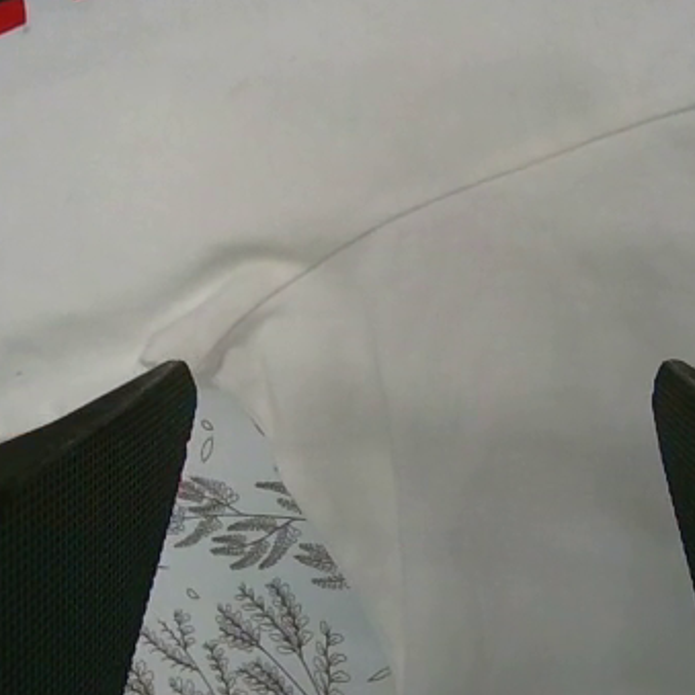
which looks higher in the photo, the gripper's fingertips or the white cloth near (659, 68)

the white cloth near (659, 68)

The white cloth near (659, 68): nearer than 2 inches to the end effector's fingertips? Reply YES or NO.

NO

